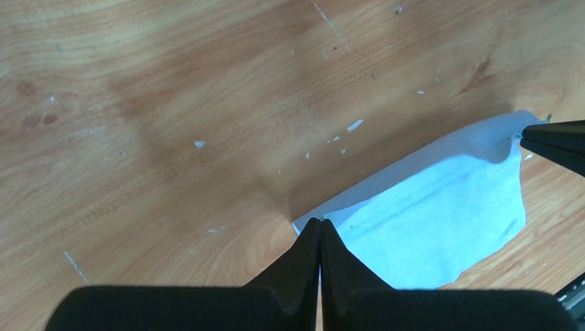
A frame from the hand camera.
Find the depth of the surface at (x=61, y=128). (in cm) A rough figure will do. About 14 cm.
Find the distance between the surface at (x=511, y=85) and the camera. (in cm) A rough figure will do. About 20 cm.
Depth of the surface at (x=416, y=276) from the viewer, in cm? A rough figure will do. About 22 cm.
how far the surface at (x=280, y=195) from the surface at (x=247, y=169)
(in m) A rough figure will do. About 0.02 m.
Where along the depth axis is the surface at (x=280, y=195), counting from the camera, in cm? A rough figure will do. About 17 cm.
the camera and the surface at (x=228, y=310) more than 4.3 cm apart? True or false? False.
